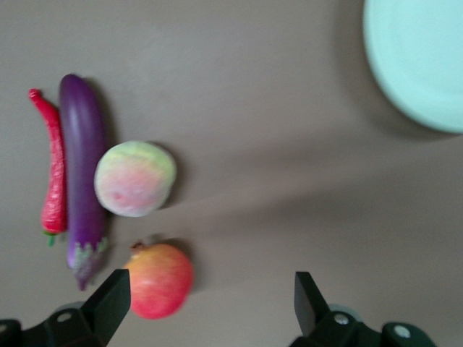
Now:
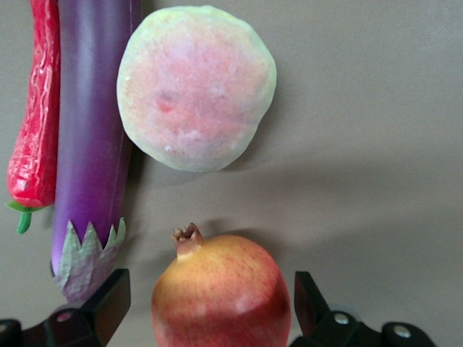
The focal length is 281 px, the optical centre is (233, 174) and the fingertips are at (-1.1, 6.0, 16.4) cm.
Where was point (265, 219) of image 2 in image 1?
[183, 233]
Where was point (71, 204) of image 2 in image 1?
[76, 233]
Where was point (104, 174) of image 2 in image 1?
[93, 217]
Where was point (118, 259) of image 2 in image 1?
[104, 258]
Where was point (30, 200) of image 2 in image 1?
[53, 230]
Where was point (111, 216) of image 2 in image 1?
[99, 237]
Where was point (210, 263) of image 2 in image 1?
[145, 260]
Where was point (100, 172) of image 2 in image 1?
[91, 216]
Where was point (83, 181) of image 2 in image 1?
[82, 222]
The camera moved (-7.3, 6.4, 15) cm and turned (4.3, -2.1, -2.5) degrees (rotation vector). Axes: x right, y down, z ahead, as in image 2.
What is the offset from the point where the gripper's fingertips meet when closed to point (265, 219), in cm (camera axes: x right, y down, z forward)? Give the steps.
Same point in image 1: (183, 233)
Lens distortion: small
With the camera's turn undone = (183, 233) rotated by (-4.3, 2.1, 2.5) degrees = (190, 253)
Parallax in x = 190 - 265 = -75 px
Pixels from centre = 190 - 233 = -43 px
Depth = (focal length × move right - pixels from centre × move ahead) / parallax = (281 × (-7.3) - (-43) × 15) / (-75) = (-2051.3 - (-645)) / (-75) = -1406.3 / (-75) = 18.8 cm
Right of the camera = (x - centre x) × depth / focal length = (265 - 233) × 18.8 / 281 = 2.1 cm
Down from the camera = (y - centre y) × depth / focal length = (219 - 174) × 18.8 / 281 = 3.0 cm
Offset = (right, down, depth) - fingertips = (2.1, 3.0, 18.8) - (-1.1, 6.0, 16.4) = (3.2, -3.0, 2.4) cm
Would the fingertips close on that exact spot? no
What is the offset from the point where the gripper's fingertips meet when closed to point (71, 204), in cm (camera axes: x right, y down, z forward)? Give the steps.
Same point in image 1: (76, 233)
Lens distortion: small
With the camera's turn undone = (76, 233) rotated by (-4.3, 2.1, 2.5) degrees = (84, 247)
Parallax in y = 247 - 204 = 43 px
Pixels from centre = 247 - 174 = 73 px
Depth = (focal length × move down - pixels from centre × move ahead) / parallax = (281 × 6.4 - 73 × 15) / 43 = (1798.4 - 1095) / 43 = 703.4 / 43 = 16.4 cm
Right of the camera = (x - centre x) × depth / focal length = (71 - 233) × 16.4 / 281 = -9.5 cm
Down from the camera = (y - centre y) × depth / focal length = (204 - 174) × 16.4 / 281 = 1.8 cm
Offset = (right, down, depth) - fingertips = (-9.5, 1.8, 16.4) - (-1.1, 6.0, 16.4) = (-8.4, -4.2, 0.0) cm
Would the fingertips close on that exact spot? no
